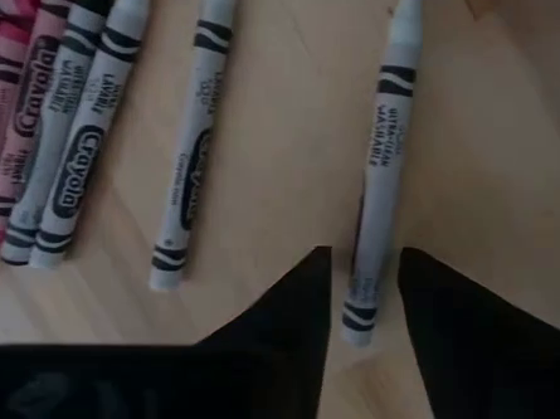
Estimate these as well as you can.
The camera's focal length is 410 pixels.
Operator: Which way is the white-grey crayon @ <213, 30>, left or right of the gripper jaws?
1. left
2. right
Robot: 1
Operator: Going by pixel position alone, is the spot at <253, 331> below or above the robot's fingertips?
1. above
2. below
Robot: 2
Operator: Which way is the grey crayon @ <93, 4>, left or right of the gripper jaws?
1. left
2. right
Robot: 1
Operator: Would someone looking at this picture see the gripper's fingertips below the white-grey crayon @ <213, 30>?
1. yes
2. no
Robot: 1
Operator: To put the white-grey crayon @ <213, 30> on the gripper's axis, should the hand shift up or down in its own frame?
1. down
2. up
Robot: 2
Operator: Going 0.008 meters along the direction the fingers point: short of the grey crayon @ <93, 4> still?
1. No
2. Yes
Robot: 2
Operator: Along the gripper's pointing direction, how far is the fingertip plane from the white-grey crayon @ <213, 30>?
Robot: 13 millimeters
